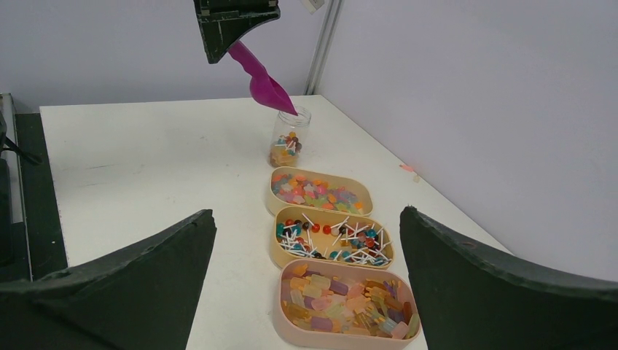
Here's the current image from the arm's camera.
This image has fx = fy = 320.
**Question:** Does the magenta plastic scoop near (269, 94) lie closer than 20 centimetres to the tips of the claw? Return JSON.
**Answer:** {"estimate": false}

